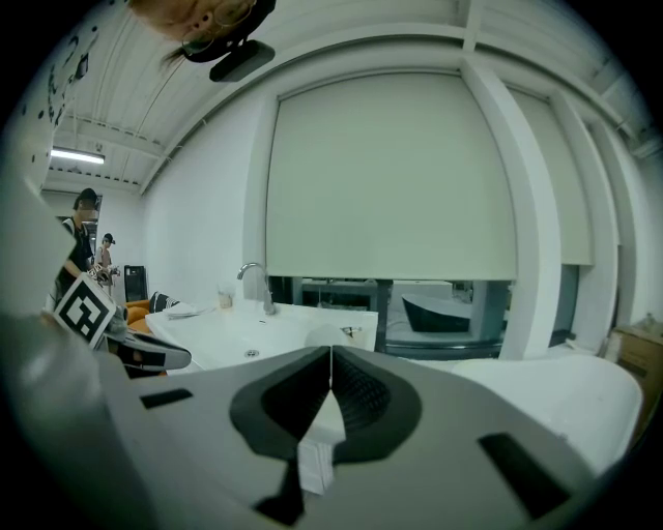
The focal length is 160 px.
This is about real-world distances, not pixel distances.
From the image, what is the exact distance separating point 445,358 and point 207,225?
1808 millimetres

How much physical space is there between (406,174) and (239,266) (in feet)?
3.362

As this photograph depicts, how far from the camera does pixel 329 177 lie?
2.652ft

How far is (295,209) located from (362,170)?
43.7 cm

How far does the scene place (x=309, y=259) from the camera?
87.3 centimetres

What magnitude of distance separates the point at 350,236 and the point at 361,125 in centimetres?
67.3

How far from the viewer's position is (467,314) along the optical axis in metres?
0.941

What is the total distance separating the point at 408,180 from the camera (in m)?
0.677

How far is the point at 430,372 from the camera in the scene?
0.202ft

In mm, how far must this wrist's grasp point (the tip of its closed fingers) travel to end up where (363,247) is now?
697

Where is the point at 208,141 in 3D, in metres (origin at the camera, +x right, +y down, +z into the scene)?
(-1.098, -1.083, 0.946)

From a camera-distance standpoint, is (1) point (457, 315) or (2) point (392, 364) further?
(1) point (457, 315)

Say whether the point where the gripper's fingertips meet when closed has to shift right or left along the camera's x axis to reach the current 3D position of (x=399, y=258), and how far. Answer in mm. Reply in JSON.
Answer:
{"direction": "right", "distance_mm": 328}

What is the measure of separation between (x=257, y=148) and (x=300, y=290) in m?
1.117

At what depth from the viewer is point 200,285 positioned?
96.4 centimetres

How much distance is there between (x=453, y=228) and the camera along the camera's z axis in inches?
24.50

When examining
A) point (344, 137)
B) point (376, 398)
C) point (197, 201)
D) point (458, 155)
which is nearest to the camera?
point (376, 398)

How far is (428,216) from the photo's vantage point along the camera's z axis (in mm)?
660

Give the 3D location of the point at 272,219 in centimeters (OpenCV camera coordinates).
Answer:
(-38.4, -27.9, 94.6)

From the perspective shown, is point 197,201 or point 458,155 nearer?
point 458,155

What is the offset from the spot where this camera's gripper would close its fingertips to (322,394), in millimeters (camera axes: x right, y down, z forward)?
(0, 41, -15)

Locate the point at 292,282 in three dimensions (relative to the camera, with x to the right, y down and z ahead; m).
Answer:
(-0.323, 0.152, 1.227)

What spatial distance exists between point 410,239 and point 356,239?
0.866ft

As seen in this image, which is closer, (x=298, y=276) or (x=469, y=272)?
(x=469, y=272)

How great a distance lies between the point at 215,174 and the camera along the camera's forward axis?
0.887m

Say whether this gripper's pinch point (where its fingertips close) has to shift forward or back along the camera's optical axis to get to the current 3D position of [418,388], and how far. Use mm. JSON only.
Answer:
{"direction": "back", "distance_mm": 56}

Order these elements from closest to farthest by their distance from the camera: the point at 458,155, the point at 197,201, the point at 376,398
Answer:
the point at 376,398
the point at 458,155
the point at 197,201
